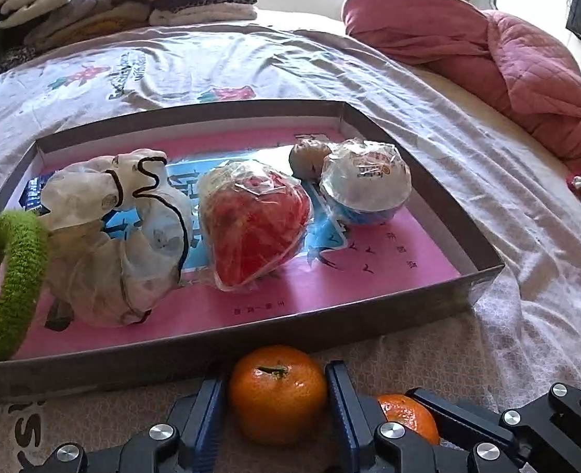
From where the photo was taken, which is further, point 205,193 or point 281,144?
point 281,144

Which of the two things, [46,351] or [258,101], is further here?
[258,101]

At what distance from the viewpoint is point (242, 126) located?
0.935ft

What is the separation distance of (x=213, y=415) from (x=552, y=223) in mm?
343

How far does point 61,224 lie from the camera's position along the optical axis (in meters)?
0.124

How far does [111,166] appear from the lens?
5.69 inches

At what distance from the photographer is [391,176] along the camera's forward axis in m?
0.166

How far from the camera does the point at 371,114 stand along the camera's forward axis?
0.367 metres

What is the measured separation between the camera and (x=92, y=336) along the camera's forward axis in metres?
0.125

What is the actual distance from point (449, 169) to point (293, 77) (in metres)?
0.265

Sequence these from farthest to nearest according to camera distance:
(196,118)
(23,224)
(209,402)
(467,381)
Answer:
(196,118), (467,381), (23,224), (209,402)

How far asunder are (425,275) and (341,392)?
10.5 centimetres

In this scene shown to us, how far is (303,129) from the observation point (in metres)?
0.299

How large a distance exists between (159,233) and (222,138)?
151 mm

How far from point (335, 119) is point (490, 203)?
168mm

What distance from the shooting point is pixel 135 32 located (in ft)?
2.048

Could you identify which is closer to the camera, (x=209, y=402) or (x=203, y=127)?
(x=209, y=402)

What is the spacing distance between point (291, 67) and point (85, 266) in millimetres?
448

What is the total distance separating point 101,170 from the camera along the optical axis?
143 millimetres

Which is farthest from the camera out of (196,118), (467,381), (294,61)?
(294,61)

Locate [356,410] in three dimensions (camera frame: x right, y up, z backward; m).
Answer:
(0.020, -0.050, -0.083)

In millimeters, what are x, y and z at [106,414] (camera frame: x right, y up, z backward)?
(-77, -71, -101)

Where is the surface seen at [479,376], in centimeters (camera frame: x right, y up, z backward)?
(10.0, -6.8, -13.4)
